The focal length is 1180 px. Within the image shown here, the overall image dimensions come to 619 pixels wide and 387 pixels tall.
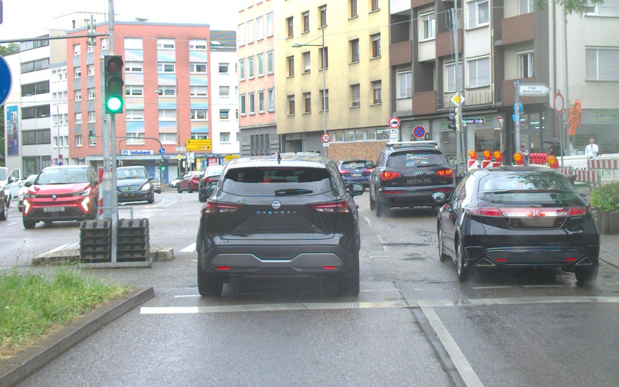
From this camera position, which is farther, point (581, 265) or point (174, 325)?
point (581, 265)

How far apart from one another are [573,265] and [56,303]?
20.4ft

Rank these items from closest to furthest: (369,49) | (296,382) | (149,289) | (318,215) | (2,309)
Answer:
(296,382) < (2,309) < (318,215) < (149,289) < (369,49)

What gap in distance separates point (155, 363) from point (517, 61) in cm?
4931

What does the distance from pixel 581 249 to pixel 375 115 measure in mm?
57643

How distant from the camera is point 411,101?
67100mm

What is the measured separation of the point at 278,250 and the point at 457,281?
3535mm

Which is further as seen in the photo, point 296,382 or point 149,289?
point 149,289

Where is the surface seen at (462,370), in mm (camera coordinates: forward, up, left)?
(8738, -1299, -1130)

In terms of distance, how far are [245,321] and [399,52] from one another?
5776 cm

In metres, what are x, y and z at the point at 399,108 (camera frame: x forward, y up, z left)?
(68.44, 4.92, -5.19)

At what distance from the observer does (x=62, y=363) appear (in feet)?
29.4

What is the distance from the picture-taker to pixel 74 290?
38.3 feet

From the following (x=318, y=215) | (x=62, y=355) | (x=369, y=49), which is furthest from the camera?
(x=369, y=49)

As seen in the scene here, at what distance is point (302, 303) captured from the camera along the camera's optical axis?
12.6 metres

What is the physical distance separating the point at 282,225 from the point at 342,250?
0.68 metres

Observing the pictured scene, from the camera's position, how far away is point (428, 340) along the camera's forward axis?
402 inches

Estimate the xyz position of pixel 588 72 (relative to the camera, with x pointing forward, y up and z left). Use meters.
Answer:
(53.36, 5.44, -12.63)

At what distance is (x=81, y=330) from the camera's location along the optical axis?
10.1 metres

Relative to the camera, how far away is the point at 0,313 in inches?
376

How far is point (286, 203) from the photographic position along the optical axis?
1239 cm

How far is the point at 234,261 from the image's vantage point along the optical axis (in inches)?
489

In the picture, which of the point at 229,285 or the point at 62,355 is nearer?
the point at 62,355
